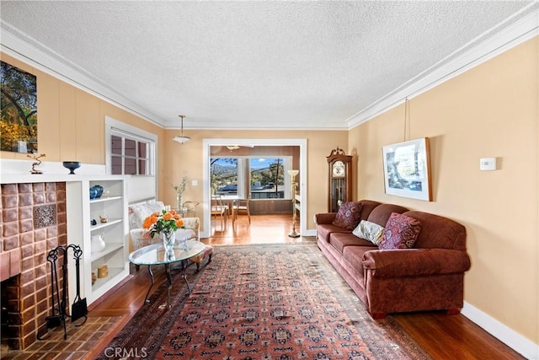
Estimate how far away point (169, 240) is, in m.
2.770
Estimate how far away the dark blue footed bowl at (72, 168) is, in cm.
236.8
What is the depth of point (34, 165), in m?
2.164
